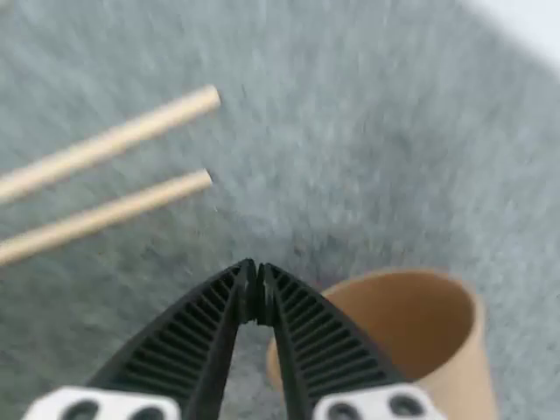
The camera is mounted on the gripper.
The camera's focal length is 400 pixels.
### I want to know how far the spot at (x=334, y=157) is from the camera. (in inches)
7.8

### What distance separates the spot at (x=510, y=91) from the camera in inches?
9.0

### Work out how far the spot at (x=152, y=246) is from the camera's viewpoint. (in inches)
6.6

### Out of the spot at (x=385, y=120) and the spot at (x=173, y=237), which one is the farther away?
spot at (x=385, y=120)

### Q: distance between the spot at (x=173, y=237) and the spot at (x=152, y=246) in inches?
0.4

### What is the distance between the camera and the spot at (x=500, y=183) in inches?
8.8

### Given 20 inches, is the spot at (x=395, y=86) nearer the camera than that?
yep

